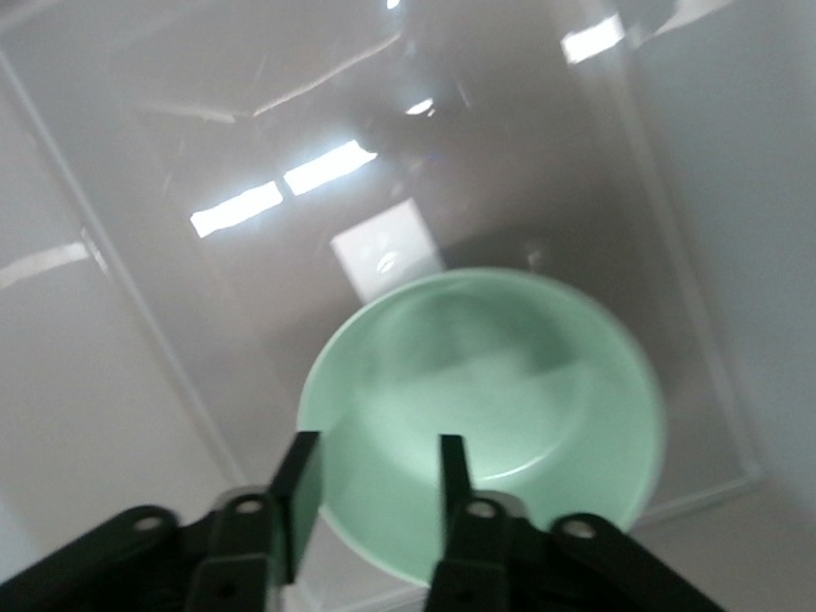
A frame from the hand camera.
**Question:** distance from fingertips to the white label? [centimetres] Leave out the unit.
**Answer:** 9.2

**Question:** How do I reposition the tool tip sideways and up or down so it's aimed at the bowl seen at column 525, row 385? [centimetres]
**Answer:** right by 5.6, up by 1.2

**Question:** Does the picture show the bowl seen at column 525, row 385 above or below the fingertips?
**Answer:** above

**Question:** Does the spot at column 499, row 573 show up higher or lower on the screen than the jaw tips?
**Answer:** lower

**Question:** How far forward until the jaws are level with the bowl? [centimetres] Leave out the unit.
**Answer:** 6.3

